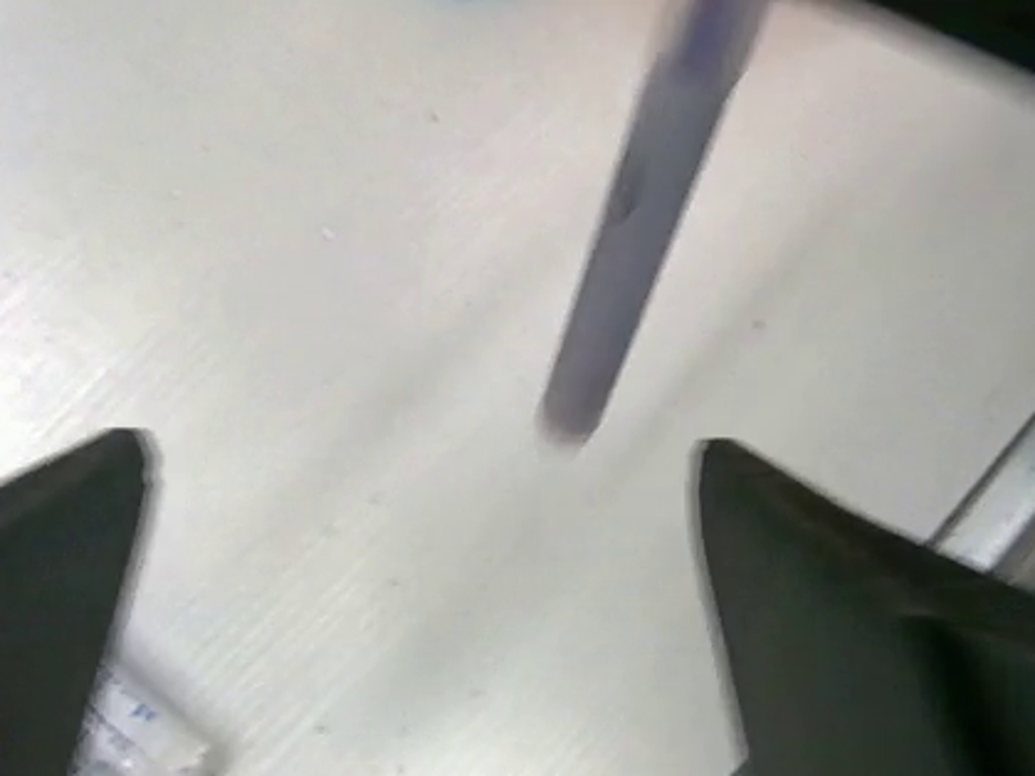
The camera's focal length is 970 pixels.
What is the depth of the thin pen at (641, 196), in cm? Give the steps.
True size ≈ 1.1 cm
Edge pixels: (613, 185), (682, 213)
Size in the image = √((682 - 613)² + (213 - 185)²) = 74 px
Distance = focal length × true size / size in the image = 970 × 1.1 / 74 = 14.4 cm
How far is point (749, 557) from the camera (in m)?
0.121
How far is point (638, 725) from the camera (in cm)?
30.6
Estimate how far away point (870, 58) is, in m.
0.345
